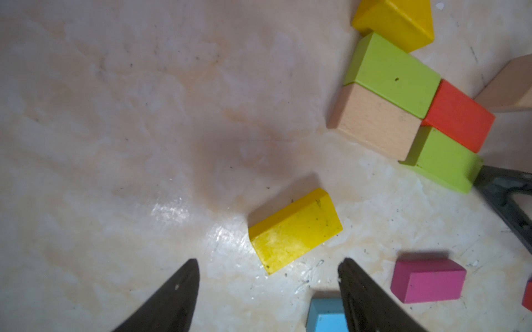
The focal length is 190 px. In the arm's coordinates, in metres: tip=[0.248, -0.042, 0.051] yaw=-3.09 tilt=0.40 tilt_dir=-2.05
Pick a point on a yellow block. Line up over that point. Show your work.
Yellow block: pixel (294, 230)
Where the gripper would land: (260, 240)
Gap right in the image ≈ 0.023 m
Gap up in the image ≈ 0.005 m
Image right, in the arm's axes = (cos(yaw), sin(yaw)) = (cos(-3.09), sin(-3.09)) = (-0.999, -0.052)
Image up, in the arm's axes = (-sin(yaw), cos(yaw)) = (0.052, -0.999)
Move = gap right * image right + gap up * image up = 0.023 * (-0.999, -0.052) + 0.005 * (0.052, -0.999) = (-0.023, -0.006) m
New position = tip + move = (0.248, -0.042) + (-0.023, -0.006) = (0.225, -0.048) m
Distance to move = sqrt((-0.023)^2 + (-0.006)^2) = 0.024 m
Lined up before moving (within 0.02 m)? 0.024 >= 0.02, so no
